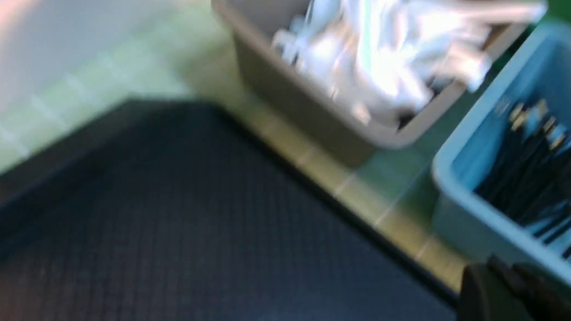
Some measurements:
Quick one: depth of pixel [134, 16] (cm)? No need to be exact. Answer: 52 centimeters
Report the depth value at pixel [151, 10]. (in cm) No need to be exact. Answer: 53 centimeters
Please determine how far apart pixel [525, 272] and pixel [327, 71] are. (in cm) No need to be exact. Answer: 43 centimeters
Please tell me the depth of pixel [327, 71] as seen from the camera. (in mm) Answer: 515 millimeters
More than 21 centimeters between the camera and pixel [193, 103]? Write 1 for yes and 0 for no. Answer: 1
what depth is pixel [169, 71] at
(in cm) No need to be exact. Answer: 51 centimeters
